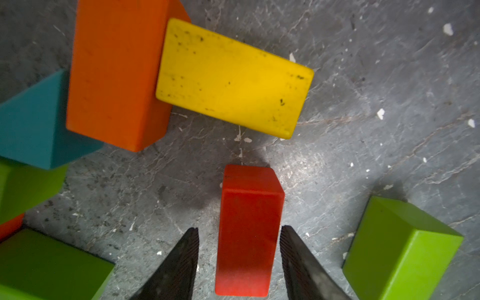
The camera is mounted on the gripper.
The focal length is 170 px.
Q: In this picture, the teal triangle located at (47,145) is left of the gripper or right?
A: left
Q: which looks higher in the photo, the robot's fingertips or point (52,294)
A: The robot's fingertips.
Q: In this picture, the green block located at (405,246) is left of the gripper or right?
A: right
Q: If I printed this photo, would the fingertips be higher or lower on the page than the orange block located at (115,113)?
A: Lower.
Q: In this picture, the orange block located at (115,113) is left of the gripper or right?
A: left
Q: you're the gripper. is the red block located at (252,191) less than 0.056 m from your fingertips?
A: Yes.
